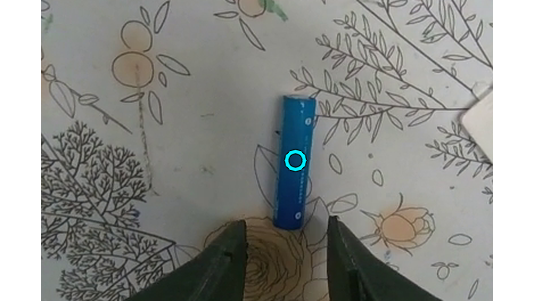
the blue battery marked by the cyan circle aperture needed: 1.0 cm
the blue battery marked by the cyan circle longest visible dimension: 4.4 cm
